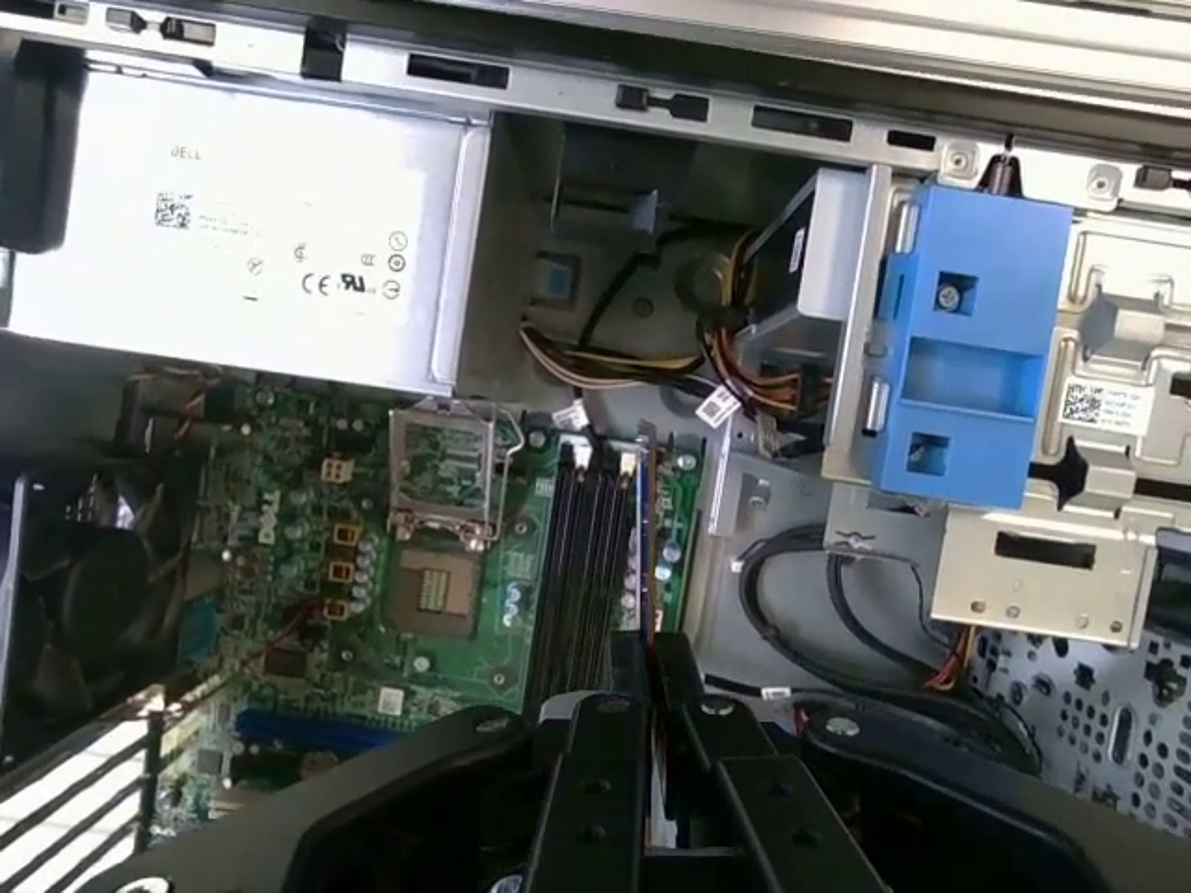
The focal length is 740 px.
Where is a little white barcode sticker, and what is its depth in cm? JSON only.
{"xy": [1108, 399], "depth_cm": 20.5}
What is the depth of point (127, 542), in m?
0.267
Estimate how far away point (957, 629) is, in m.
0.358
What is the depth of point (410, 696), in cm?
36.1
